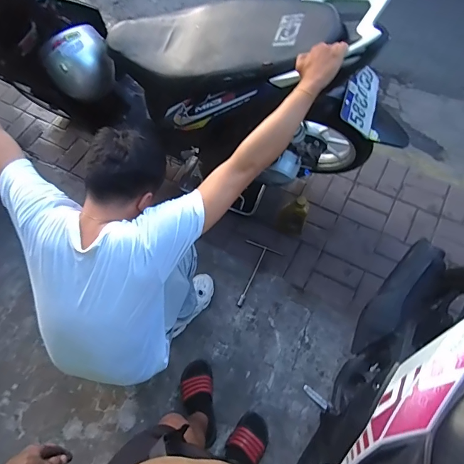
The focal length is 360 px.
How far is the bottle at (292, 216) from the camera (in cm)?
153.3
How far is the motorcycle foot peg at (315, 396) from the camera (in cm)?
93.8
